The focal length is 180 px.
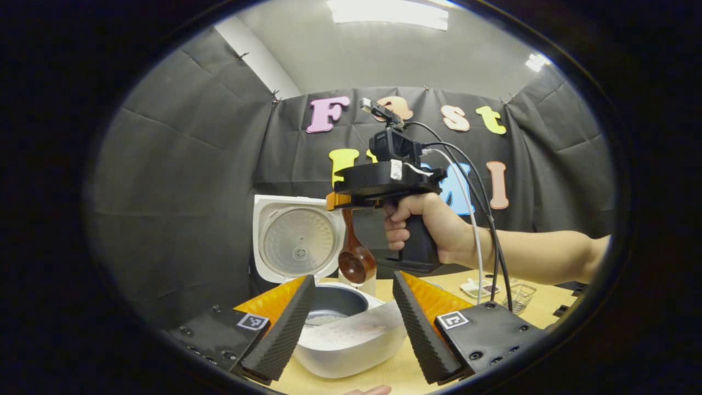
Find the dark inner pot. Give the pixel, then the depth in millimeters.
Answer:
(335, 304), 423 millimeters

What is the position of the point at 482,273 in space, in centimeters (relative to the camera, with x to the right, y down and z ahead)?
(71.3, 44.9, 66.9)

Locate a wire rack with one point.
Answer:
(518, 293)

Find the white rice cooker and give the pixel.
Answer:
(351,343)

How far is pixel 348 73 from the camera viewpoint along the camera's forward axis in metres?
1.867

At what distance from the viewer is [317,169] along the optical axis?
0.974 metres

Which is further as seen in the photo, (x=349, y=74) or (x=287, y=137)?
(x=349, y=74)

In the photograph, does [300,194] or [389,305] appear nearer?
[389,305]

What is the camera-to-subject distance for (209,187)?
0.625 metres

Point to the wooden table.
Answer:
(548,308)

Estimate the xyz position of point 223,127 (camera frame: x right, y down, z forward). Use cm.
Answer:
(-67.4, -44.0, 66.4)

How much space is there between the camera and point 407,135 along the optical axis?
0.936 metres

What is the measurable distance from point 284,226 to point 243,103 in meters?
0.991

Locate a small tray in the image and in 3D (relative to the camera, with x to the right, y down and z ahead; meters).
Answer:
[472,288], at (0.528, 0.434, 0.534)

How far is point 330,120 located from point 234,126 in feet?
2.022

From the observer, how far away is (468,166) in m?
0.821

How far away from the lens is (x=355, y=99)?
1.054m

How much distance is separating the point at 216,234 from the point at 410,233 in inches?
34.18

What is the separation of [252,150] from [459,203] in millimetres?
1268

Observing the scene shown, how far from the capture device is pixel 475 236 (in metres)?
0.159

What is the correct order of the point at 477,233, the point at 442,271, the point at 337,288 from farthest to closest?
the point at 442,271, the point at 337,288, the point at 477,233

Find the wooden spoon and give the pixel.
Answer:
[356, 260]

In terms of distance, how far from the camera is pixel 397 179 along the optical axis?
15.9cm
